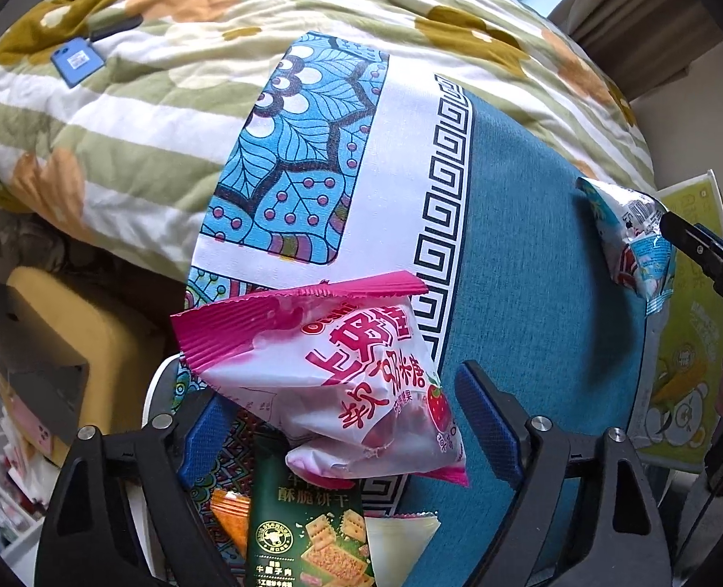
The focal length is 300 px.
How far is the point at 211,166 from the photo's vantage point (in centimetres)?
30.5

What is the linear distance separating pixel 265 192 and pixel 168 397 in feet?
0.326

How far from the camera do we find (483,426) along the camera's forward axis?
89 mm

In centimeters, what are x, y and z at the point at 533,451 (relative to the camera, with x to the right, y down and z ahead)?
(4.8, 4.4, 6.4)

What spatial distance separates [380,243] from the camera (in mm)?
140

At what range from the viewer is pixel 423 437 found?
9.6 centimetres

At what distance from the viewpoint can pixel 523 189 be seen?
0.169 metres

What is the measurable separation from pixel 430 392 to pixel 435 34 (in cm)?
59.2

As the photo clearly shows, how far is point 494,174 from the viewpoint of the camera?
16.3cm

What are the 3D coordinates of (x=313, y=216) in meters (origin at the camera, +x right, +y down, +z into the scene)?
(-0.022, -0.036, 0.133)

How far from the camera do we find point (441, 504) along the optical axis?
137 mm

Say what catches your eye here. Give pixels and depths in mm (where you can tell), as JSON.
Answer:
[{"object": "green cracker packet", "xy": [310, 542]}, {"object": "pink snack bag", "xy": [334, 374], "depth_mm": 86}, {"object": "blue cloth", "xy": [523, 229], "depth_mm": 165}]

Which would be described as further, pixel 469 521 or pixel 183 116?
pixel 183 116

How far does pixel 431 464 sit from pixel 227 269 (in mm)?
118

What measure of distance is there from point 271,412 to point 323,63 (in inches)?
7.31

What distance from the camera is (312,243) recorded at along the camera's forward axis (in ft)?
0.434

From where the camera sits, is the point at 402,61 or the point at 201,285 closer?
the point at 201,285

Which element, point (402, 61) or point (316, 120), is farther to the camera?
point (402, 61)
